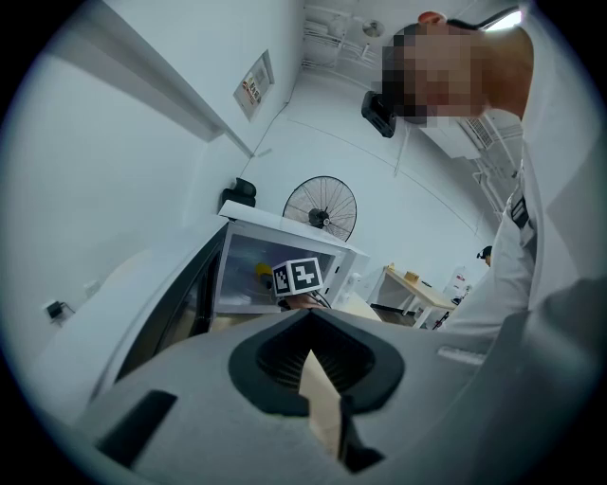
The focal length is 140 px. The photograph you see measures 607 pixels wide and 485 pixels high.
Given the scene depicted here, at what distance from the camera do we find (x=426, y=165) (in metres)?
1.73

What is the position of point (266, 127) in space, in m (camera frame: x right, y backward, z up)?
(-0.491, -1.406, 1.319)

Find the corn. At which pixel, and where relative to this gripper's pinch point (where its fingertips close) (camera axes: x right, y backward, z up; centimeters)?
(258, 269), offset (-17.6, -35.9, -5.2)

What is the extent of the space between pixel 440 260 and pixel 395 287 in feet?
3.57

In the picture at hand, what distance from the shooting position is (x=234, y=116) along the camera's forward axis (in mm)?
843

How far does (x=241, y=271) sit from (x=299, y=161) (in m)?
1.62

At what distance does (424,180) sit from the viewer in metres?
1.78

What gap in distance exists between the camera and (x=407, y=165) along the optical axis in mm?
1728

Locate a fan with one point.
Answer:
(319, 204)

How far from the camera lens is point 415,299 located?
7.336 feet

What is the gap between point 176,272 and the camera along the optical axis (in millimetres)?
68

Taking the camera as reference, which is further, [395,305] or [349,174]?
[395,305]

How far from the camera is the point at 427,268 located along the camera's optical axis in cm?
212.3

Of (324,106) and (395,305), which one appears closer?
(324,106)

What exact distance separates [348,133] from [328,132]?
0.27 m

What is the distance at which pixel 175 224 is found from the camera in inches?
35.74

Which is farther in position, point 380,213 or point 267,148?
point 380,213

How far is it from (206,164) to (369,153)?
1884mm

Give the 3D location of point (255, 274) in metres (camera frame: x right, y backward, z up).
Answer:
(-0.179, -0.470, -0.123)
